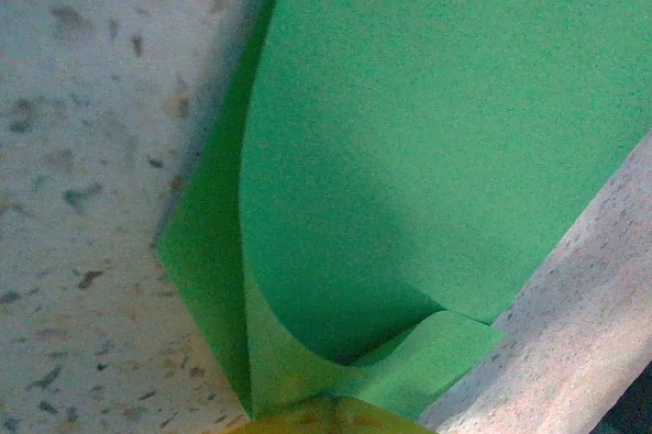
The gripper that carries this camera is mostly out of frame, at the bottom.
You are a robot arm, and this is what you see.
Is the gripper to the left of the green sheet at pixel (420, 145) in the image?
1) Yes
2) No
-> 1
